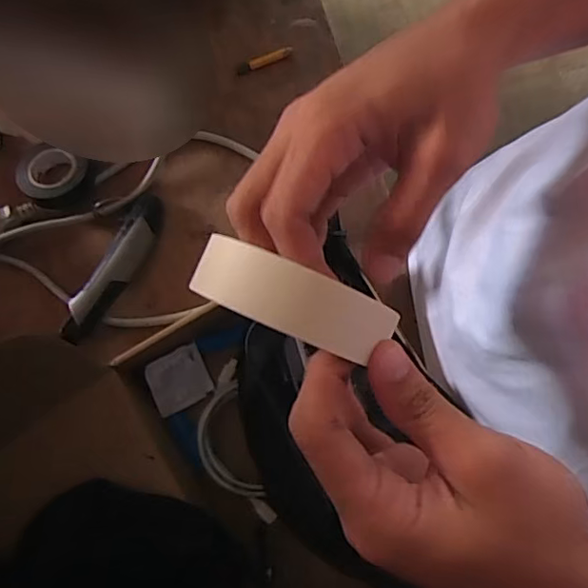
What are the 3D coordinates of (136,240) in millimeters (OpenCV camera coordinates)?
(-140, -48, 491)

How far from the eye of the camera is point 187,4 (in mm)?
535

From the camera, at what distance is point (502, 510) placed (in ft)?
0.640

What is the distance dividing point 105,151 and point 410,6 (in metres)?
1.254

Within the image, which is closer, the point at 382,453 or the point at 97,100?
the point at 382,453

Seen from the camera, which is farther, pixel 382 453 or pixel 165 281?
pixel 165 281

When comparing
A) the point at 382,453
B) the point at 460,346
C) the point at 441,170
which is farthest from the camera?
the point at 460,346

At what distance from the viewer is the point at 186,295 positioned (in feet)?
1.625

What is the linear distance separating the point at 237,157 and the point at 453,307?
10.08 inches

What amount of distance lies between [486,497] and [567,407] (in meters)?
0.132

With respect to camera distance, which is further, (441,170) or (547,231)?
(547,231)

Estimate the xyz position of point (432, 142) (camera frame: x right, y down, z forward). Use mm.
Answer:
(56, -62, 223)

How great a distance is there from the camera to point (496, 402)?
0.354m

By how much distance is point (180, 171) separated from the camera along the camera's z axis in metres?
0.522

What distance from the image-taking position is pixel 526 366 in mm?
319

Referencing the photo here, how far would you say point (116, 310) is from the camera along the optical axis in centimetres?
49.2

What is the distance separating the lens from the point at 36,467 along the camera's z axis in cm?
43.1

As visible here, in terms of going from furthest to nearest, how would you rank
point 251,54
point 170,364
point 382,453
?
point 251,54
point 170,364
point 382,453

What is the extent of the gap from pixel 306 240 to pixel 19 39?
1.520 ft

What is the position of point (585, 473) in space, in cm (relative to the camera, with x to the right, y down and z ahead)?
(16.0, 9.8, 30.0)

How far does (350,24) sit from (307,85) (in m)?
1.089

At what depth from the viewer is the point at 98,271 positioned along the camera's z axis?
18.95 inches

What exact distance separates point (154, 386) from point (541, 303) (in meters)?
0.306
